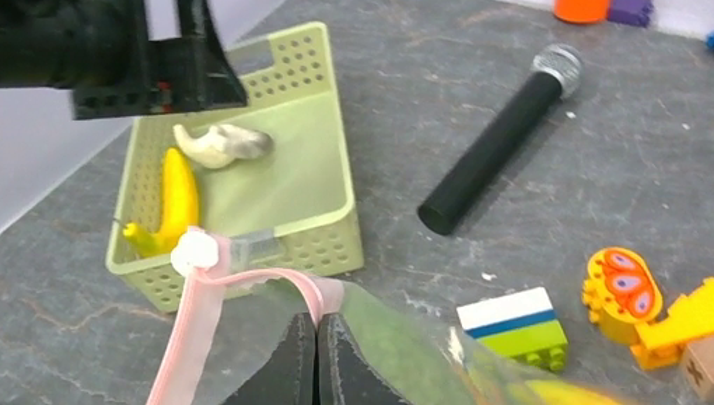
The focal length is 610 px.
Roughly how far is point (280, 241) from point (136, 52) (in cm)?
16.9

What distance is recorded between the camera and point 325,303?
0.145m

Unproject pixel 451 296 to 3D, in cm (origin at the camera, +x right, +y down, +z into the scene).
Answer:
(7.5, 7.6, 48.7)

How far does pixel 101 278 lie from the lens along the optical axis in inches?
23.17

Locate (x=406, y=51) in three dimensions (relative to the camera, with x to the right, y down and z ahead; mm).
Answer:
(57, -175, 730)

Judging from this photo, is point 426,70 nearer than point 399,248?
No

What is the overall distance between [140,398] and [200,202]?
0.218m

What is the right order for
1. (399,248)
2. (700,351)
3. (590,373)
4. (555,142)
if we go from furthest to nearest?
(555,142), (399,248), (590,373), (700,351)

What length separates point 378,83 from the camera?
2.298ft

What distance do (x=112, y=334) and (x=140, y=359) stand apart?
48mm

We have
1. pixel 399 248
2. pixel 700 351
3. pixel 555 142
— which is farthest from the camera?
pixel 555 142

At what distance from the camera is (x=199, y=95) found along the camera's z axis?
16.35 inches

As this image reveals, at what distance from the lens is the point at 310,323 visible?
0.433 feet

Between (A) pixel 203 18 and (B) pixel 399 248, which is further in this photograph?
(B) pixel 399 248

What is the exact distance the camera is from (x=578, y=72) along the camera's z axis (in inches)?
23.03

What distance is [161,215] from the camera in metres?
0.590

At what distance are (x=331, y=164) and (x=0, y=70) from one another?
340 mm

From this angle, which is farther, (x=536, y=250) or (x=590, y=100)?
(x=590, y=100)

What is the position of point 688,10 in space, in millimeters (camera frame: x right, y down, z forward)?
(338, -194, 653)

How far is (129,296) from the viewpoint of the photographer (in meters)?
0.564

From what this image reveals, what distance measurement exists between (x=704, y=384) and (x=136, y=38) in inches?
16.83

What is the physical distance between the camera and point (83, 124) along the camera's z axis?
795mm
